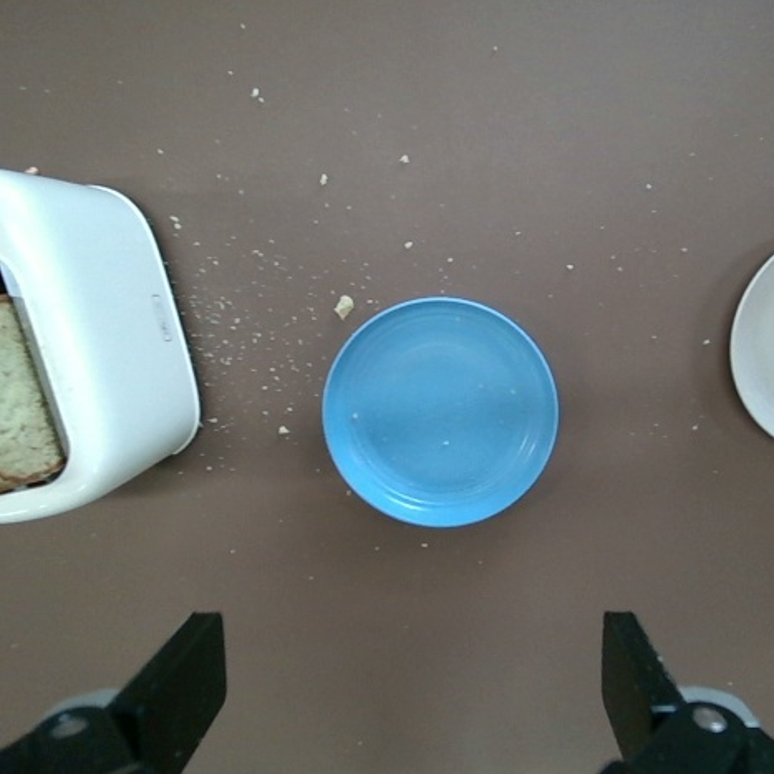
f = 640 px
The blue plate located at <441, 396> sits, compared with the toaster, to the right in the photo.
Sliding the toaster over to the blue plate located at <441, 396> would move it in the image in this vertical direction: down.
